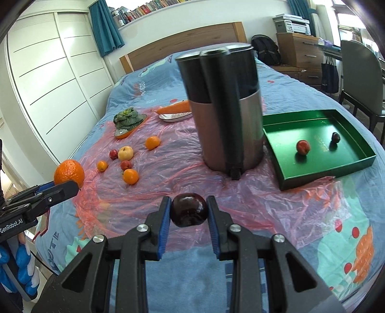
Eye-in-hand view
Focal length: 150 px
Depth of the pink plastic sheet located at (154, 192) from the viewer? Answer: It's roughly 12.4 inches from the lens.
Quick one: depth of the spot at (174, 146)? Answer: Approximately 16.0 inches.
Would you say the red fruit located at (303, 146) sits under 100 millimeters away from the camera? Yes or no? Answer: No
